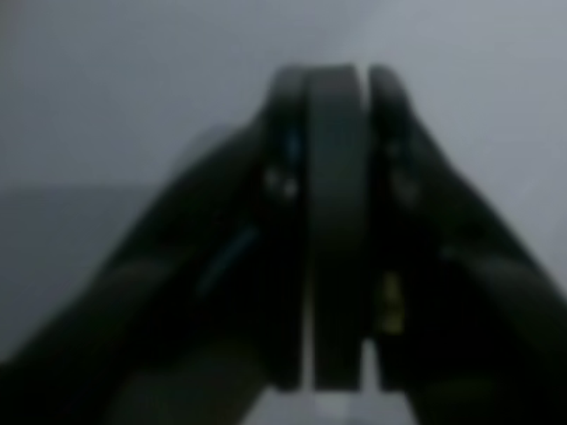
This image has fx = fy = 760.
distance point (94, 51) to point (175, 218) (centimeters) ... 11
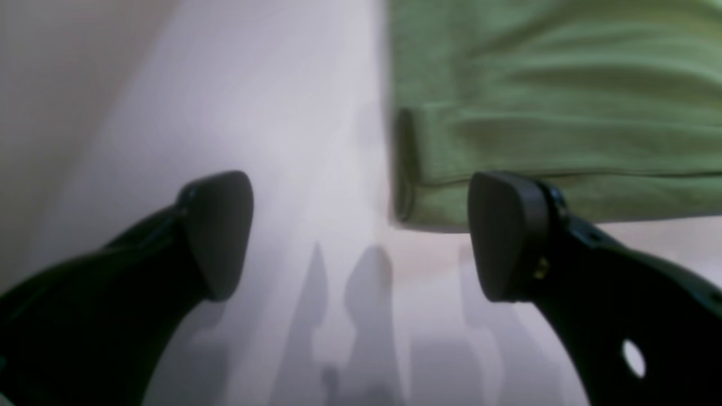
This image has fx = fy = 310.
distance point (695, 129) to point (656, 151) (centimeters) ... 4
